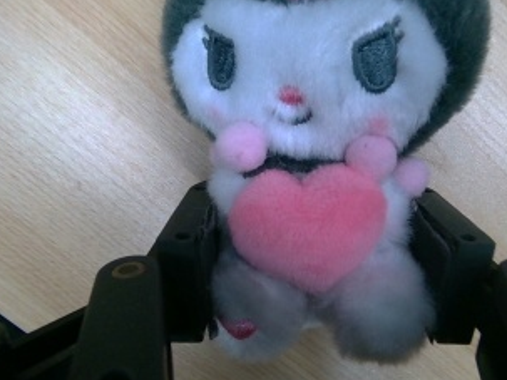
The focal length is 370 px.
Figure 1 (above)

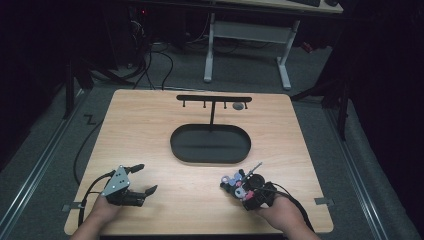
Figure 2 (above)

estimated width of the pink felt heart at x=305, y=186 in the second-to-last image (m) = 0.024
